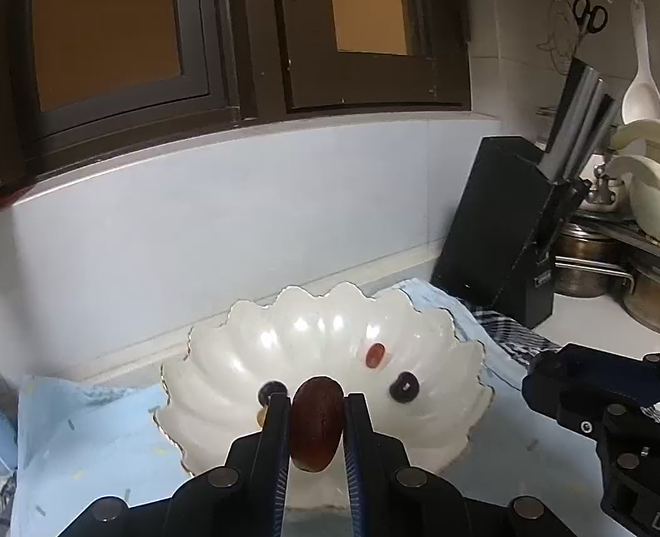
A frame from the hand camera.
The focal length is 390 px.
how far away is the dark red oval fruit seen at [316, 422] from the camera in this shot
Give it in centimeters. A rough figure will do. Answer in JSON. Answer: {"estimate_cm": 11}
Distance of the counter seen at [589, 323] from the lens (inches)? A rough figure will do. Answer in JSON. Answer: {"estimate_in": 17}
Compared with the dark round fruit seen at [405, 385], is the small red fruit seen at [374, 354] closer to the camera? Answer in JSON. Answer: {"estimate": false}
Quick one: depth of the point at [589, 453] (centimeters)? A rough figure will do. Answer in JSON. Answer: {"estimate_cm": 25}
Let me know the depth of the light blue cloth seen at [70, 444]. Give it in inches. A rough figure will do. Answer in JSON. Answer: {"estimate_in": 12}
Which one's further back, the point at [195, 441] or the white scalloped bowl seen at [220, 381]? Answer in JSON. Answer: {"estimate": "white scalloped bowl seen at [220, 381]"}
